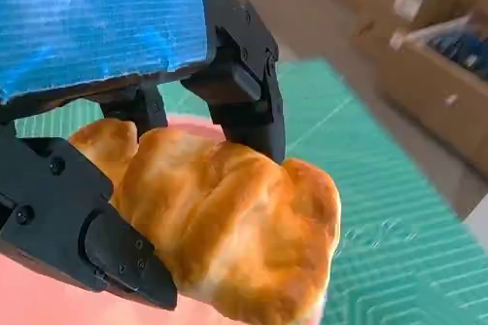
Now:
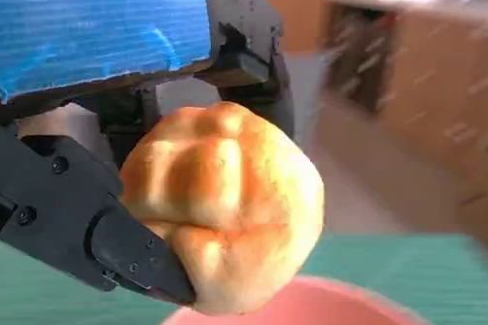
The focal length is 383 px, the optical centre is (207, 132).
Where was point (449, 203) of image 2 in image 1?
[348, 34]
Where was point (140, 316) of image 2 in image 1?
hidden
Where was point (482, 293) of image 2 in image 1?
[333, 104]
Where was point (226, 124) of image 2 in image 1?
moved
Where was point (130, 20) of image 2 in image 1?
moved
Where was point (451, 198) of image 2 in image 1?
[350, 28]
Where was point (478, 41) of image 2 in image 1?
out of view
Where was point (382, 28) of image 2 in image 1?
out of view
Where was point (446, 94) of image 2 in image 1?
out of view
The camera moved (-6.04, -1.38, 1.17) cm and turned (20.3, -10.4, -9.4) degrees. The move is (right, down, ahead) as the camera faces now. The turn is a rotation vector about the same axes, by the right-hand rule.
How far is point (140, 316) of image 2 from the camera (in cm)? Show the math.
Match in image 1: hidden, so can't triangulate
Depth by eye ≈ 34.1 cm
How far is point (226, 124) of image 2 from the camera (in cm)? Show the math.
Match in image 1: it moved, so can't triangulate
Depth by eye ≈ 13.0 cm
